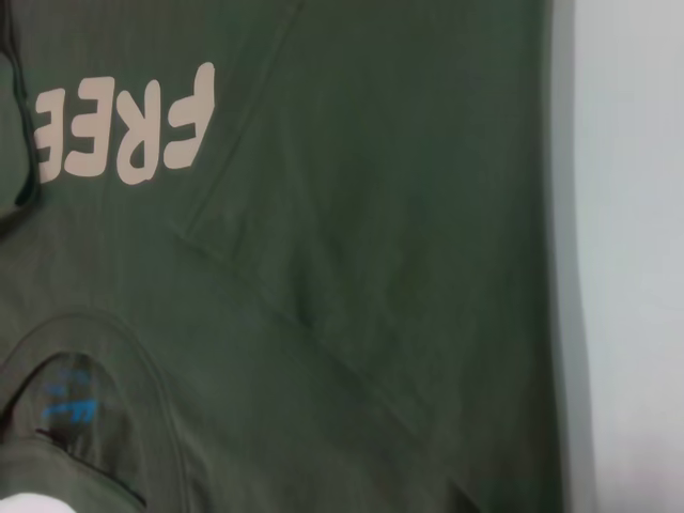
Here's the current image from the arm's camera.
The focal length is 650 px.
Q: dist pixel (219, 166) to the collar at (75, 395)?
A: 139 millimeters
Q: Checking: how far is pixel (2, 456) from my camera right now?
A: 357 millimeters
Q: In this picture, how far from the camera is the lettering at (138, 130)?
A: 322 millimeters
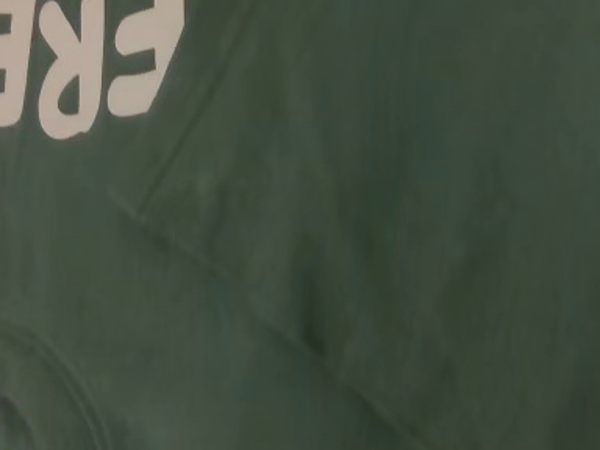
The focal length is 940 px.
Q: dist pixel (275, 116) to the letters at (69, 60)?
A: 96 millimeters
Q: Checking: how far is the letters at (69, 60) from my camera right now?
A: 325 millimeters
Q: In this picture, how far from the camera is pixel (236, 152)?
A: 271 millimeters
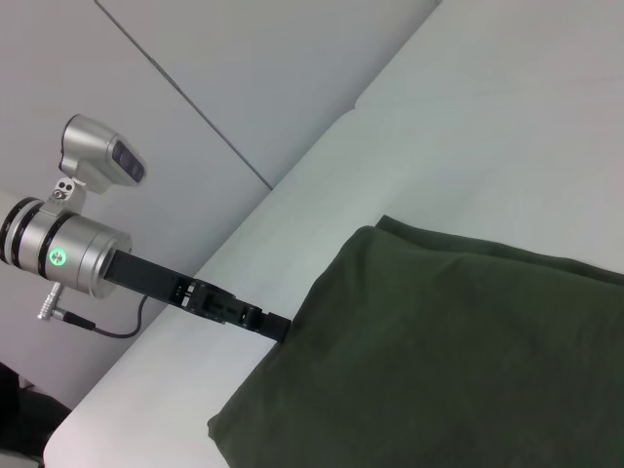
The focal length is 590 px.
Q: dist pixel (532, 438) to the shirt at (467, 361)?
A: 66 millimeters
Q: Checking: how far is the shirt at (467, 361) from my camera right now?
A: 350 millimeters
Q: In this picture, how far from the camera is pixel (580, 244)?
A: 363 millimeters
